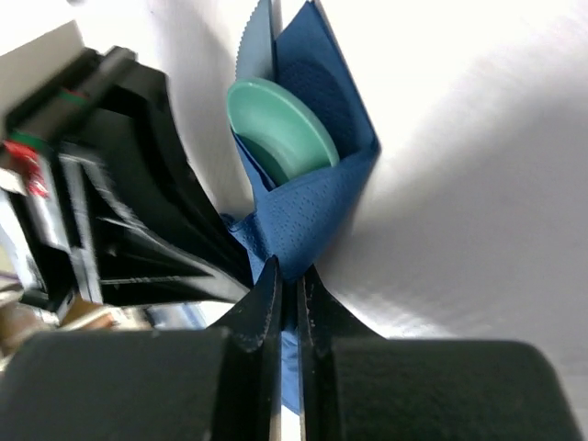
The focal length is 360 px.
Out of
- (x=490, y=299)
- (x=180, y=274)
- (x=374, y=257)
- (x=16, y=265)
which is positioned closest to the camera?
(x=490, y=299)

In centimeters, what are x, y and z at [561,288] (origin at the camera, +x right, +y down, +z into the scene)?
(5.7, 1.4, 7.5)

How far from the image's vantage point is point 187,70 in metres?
0.16

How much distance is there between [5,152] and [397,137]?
4.44 inches

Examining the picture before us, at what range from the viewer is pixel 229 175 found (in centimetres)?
17.8

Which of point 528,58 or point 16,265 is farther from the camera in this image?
point 16,265

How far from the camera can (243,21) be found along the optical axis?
0.12 metres

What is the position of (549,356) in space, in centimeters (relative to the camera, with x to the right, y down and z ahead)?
(6.1, 3.1, 8.4)

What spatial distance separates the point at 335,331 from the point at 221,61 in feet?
0.37

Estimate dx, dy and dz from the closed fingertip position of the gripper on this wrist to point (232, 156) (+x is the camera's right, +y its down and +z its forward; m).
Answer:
(-0.027, -0.049, 0.017)

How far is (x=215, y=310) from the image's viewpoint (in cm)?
33.1

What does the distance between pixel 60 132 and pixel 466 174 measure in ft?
0.36

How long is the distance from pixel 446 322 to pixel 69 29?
156 millimetres

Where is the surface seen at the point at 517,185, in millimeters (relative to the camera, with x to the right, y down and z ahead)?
(46, -8, 73)

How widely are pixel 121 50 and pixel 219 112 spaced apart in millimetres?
43

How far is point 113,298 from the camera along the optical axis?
0.17 meters

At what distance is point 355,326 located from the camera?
3.13 inches

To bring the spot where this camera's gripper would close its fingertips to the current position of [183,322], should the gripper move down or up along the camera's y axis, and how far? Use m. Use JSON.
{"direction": "down", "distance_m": 0.123}

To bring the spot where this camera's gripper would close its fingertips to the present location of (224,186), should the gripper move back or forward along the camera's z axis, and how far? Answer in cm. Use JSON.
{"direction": "forward", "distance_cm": 4.0}

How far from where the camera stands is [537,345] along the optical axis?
0.09 metres

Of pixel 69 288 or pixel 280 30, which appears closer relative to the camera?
pixel 280 30

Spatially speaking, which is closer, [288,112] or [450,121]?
[450,121]

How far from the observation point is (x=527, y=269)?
79mm

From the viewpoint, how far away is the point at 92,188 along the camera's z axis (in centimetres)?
12.1

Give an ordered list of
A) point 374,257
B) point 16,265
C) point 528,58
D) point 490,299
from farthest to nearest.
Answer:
point 16,265
point 374,257
point 490,299
point 528,58

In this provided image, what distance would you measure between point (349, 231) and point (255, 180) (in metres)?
0.04

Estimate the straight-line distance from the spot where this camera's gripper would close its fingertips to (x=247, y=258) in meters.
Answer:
0.04
